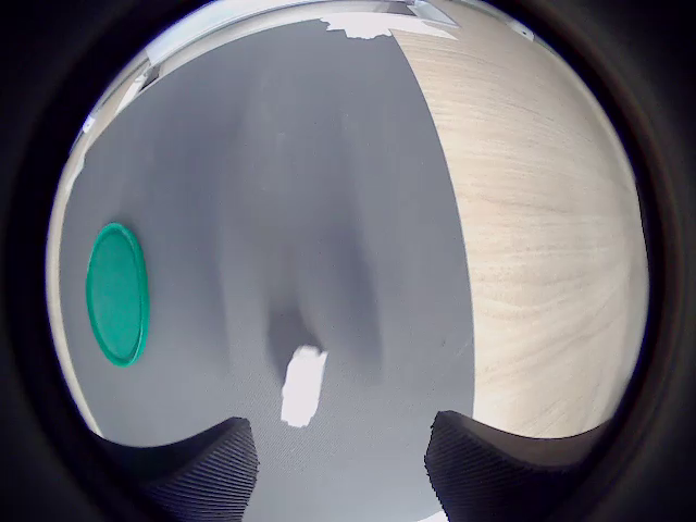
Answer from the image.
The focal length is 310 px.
Looking through the camera, the white terminal near [302, 385] is about 0.107m away.
Looking through the camera, the grey mat near [284, 196] is about 0.122m away.
The distance from the camera to point [489, 121] is 0.126m.
The estimated depth of point [327, 501] from the camera is 0.111m.
